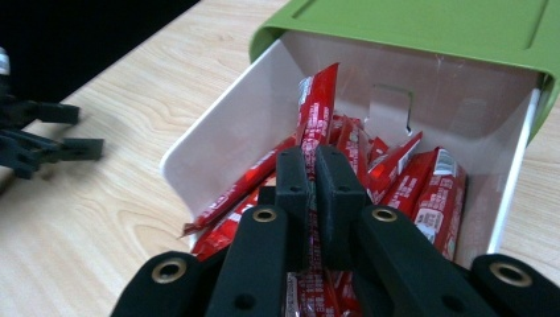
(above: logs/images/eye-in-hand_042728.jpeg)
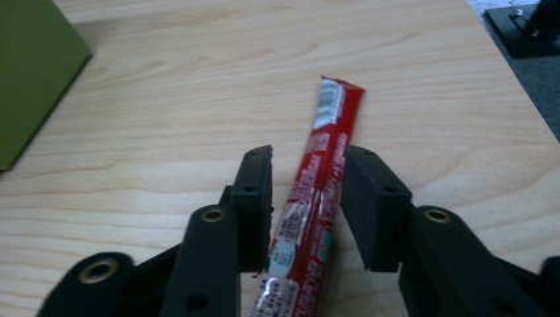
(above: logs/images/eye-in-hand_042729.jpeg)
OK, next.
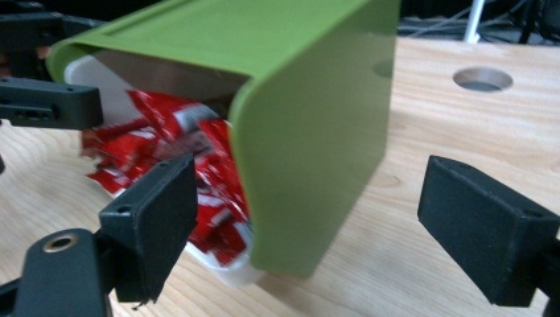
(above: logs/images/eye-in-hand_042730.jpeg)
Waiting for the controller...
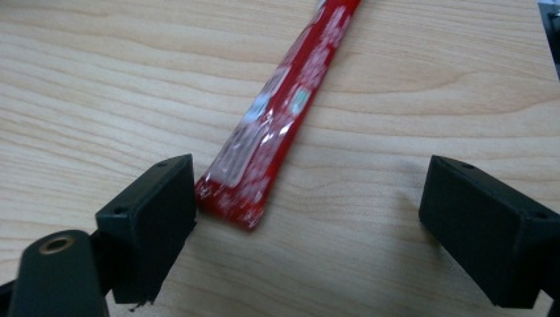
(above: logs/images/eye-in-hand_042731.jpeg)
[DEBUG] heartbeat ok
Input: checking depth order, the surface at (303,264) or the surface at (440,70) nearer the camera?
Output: the surface at (303,264)
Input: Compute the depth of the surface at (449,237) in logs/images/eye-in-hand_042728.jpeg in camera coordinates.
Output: 5.0 inches
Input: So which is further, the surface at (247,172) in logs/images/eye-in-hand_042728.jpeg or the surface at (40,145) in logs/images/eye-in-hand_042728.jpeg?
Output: the surface at (40,145) in logs/images/eye-in-hand_042728.jpeg
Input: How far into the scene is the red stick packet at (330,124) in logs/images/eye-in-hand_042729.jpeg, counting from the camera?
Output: 5.3 inches
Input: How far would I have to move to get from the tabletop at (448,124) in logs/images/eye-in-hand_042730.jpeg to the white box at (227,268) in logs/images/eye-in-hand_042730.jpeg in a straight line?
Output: 8.7 inches
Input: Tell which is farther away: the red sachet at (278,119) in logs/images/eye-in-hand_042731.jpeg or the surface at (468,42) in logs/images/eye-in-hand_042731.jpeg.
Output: the surface at (468,42) in logs/images/eye-in-hand_042731.jpeg
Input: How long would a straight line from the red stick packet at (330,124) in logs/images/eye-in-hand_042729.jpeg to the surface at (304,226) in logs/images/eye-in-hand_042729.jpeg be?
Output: 2.2 inches
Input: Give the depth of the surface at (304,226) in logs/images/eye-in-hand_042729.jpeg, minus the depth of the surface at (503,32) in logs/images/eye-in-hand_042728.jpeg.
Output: -1.1 inches
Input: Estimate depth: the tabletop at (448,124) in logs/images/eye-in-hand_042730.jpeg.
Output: 9.6 inches
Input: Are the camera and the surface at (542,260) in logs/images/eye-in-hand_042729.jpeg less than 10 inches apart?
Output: yes
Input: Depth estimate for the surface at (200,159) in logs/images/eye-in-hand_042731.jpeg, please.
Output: 4.5 inches
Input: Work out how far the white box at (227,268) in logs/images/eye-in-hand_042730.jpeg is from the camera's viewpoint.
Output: 4.4 inches
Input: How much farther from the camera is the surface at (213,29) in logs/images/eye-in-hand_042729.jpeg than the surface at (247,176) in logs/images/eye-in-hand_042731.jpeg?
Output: 5.2 inches
